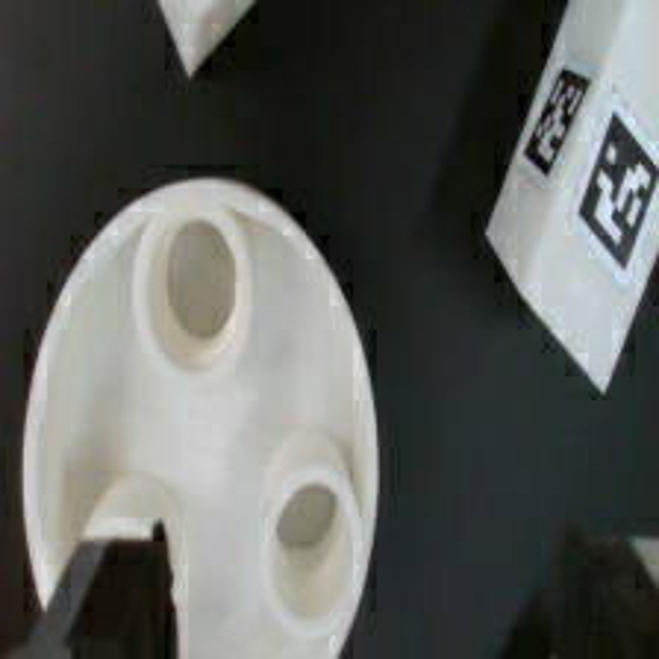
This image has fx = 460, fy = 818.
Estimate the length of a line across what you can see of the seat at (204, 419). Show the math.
Real span ≈ 9.7 cm
Opposite edges: (27, 419), (375, 419)
Apparent span = 375 - 27 = 348 px
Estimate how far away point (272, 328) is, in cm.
15.4
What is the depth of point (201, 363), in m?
0.138
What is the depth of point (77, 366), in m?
0.142
